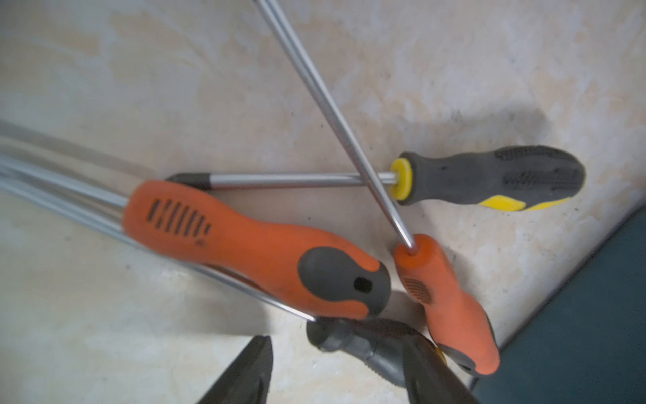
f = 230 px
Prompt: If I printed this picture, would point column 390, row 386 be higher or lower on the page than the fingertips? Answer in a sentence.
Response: Point column 390, row 386 is lower in the picture.

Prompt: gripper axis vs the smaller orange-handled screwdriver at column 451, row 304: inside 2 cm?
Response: No.

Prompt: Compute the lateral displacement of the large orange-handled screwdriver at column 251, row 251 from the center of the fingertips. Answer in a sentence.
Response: The side offset from the fingertips to the large orange-handled screwdriver at column 251, row 251 works out to 2.2 cm to the left.

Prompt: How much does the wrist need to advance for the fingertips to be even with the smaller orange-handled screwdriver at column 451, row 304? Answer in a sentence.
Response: The smaller orange-handled screwdriver at column 451, row 304 lies ahead of the gripper tips, along the gripper axis, by 0.8 cm.

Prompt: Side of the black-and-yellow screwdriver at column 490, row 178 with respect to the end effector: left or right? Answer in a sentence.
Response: Compared with the jaws, the black-and-yellow screwdriver at column 490, row 178 is off to the right.

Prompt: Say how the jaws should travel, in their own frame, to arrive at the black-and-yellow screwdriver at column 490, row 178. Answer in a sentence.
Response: It's 5.7 cm to the right, 6.2 cm up and 1.4 cm forward in the gripper's frame.

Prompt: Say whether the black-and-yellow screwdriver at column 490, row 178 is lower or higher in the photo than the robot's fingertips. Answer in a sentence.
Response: The black-and-yellow screwdriver at column 490, row 178 is higher in the photo.

